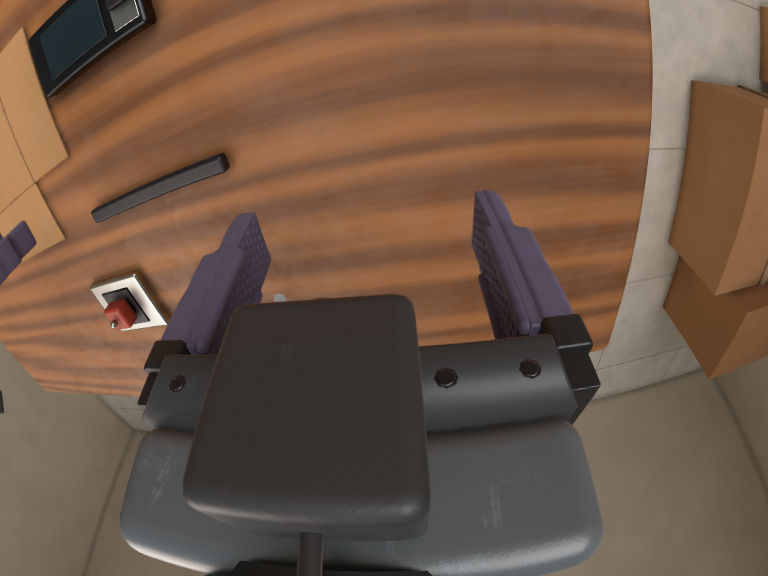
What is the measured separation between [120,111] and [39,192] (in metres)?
0.194

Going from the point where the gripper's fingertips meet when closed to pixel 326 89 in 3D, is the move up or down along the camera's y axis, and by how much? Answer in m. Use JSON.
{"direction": "up", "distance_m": 0.134}

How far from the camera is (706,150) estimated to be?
32.19 inches

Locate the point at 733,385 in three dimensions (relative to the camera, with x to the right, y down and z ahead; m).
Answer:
(2.259, 0.630, 1.461)

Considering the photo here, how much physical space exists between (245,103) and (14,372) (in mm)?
2714

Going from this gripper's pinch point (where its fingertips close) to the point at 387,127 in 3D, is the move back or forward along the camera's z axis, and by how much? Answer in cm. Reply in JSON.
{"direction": "forward", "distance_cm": 12.3}

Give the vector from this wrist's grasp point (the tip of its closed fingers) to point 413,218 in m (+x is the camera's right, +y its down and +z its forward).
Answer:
(0.036, -0.038, 0.177)

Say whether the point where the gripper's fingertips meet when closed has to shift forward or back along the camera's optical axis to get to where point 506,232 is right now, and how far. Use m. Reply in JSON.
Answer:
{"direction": "back", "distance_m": 0.037}

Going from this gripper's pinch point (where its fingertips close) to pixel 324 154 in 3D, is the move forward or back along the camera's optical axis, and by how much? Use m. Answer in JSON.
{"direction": "forward", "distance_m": 0.139}

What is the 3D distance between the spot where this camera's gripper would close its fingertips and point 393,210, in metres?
0.179

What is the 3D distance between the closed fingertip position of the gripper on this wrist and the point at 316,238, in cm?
20.3

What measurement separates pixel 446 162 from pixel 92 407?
10.278ft

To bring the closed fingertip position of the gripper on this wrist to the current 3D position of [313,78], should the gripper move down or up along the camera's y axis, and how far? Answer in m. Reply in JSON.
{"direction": "up", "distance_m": 0.142}

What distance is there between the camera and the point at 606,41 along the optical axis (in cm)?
21.2

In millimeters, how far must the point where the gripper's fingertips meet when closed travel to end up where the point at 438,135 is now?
170

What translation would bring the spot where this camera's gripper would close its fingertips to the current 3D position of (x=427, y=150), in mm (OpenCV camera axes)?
(45, -91, 135)

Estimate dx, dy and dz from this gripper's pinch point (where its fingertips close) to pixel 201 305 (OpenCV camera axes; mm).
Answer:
(-51, 33, -49)

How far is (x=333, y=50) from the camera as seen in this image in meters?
0.237

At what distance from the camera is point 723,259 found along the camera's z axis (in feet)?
2.774

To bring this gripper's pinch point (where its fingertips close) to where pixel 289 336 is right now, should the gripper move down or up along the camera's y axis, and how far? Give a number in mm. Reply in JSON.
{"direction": "down", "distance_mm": 35}
